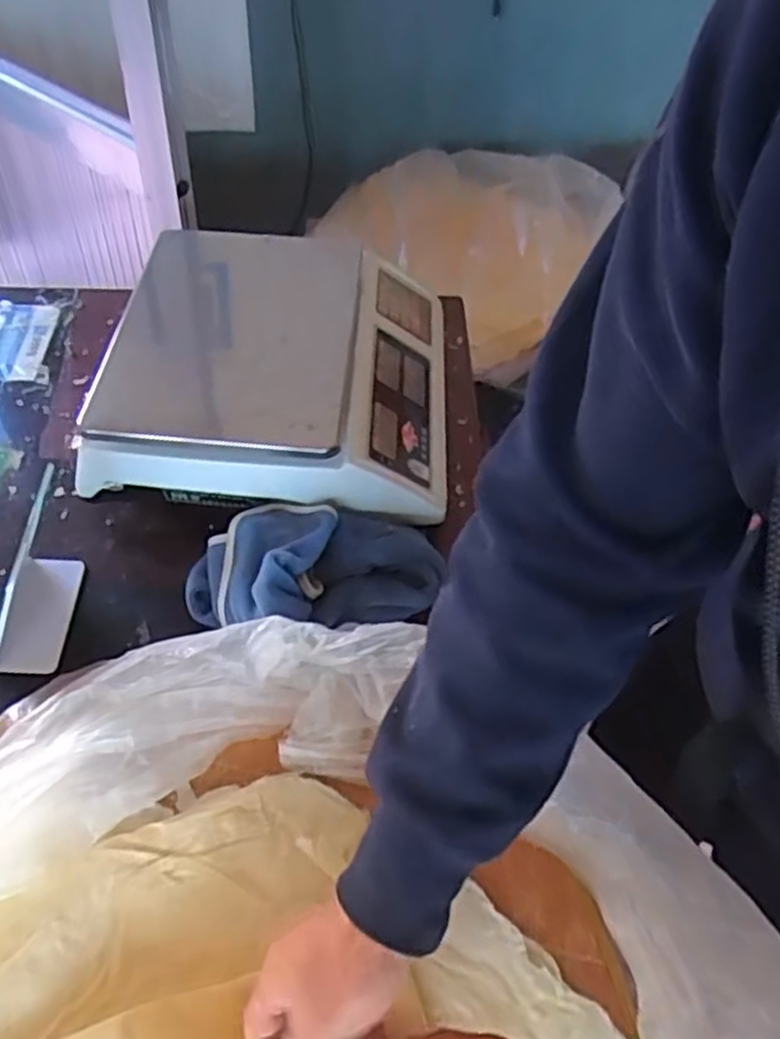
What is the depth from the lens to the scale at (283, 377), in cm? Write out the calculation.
Edges: (77, 416), (445, 416)
Actual size across the view: about 36.6 cm
Size in the image = 445 - 77 = 368 px
Focal length: about 780 px
Depth = focal length * actual size / size in the image = 780 * 36.6 / 368 = 77.6 cm
